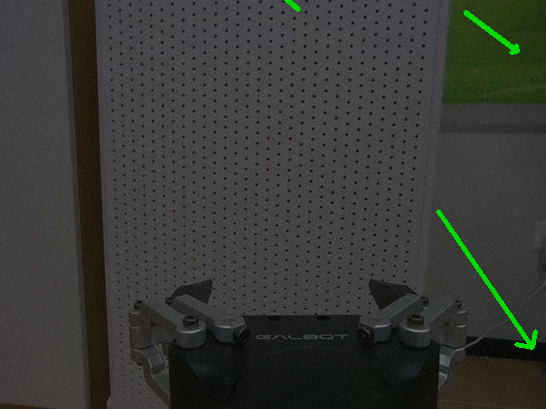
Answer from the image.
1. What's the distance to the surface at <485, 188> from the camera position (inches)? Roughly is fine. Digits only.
39
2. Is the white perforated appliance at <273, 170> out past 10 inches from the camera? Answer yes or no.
yes
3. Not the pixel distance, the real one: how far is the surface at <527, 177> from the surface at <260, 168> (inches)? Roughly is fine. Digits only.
35
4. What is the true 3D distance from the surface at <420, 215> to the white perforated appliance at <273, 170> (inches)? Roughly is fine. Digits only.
9
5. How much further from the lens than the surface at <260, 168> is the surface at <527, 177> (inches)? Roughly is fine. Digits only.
17
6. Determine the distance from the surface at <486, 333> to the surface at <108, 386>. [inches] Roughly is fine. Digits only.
42
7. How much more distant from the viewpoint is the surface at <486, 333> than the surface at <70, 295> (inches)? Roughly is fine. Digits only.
16
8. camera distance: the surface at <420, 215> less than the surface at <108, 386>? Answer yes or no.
yes
